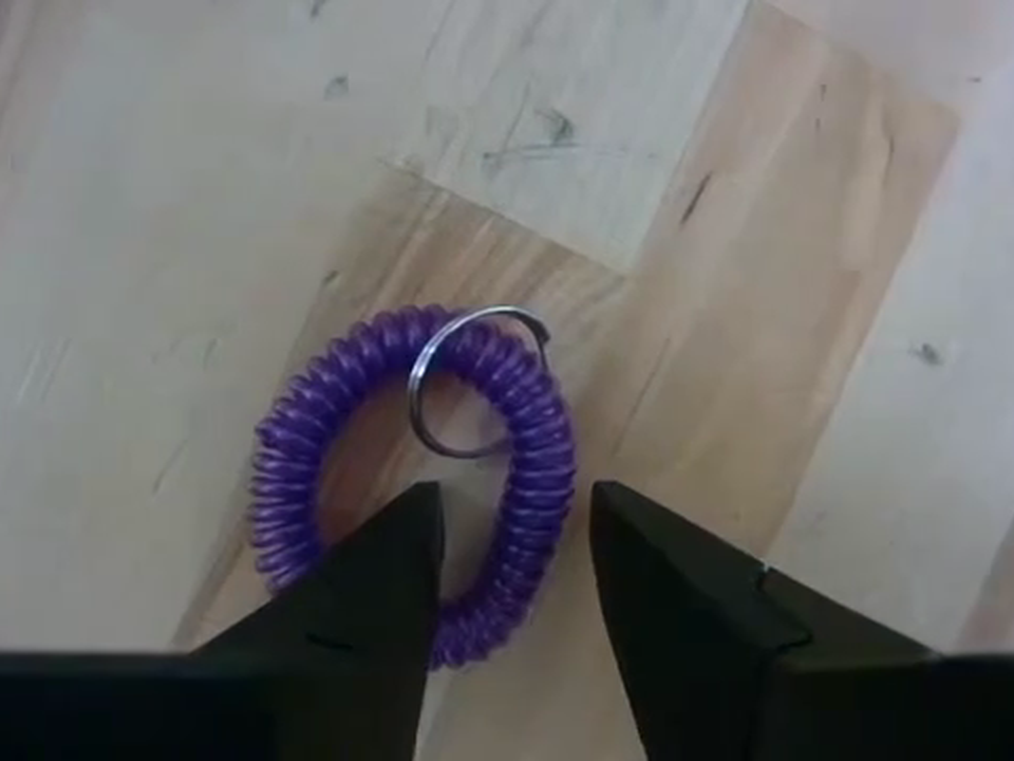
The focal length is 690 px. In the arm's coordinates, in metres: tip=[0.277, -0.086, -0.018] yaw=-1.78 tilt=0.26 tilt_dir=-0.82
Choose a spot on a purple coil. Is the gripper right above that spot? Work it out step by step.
Purple coil: at (368, 358)
Going straight down, the gripper lands at: (519, 505)
Offset right in the image ≈ -0.024 m
Offset up in the image ≈ 0.025 m
Image right, in the arm's axes = (cos(yaw), sin(yaw)) = (cos(-1.78), sin(-1.78)) = (-0.208, -0.978)
Image up, in the arm's axes = (-sin(yaw), cos(yaw)) = (0.978, -0.208)
Move = offset right × image right + offset up × image up = -0.024 × (-0.208, -0.978) + 0.025 × (0.978, -0.208) = (0.029, 0.018) m
New position = tip + move = (0.277, -0.086) + (0.029, 0.018) = (0.306, -0.068) m
Length of the move = √(0.029² + 0.018²) = 0.034 m
Lined up (within 0.02 m)? 0.034 ≥ 0.02, so no
